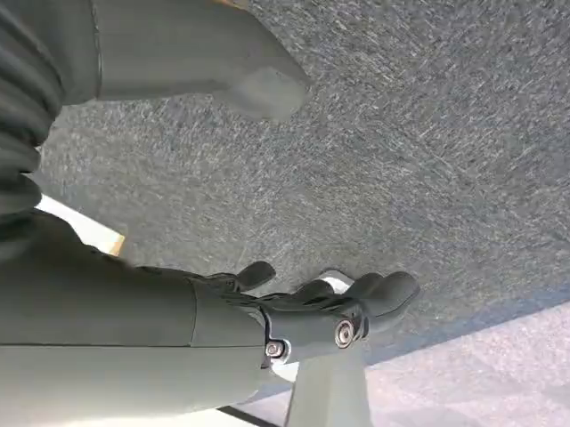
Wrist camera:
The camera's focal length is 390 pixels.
(1) Is the spot at 476,62 nearer the camera than the spot at 442,343, or is it the reverse?
Solution: the spot at 476,62
(2) Does the camera see the spot at 393,111 at a greater distance than the spot at 147,197?
Solution: no
(3) How do the spot at 441,72 and the spot at 347,390 compare, which is closer to the camera?
Solution: the spot at 441,72
(4) dist the spot at 441,72 to the spot at 147,197?
Solution: 90.3 centimeters
(5) How much distance lies between the spot at 476,62 and the spot at 393,111, point to point?
Solution: 17.3 centimeters
(6) From the camera's point of view, is the spot at 398,176 more than 200 centimeters away?
Solution: no
(7) what's the real distance the spot at 398,176 to the spot at 442,343
Solution: 80.3 centimeters
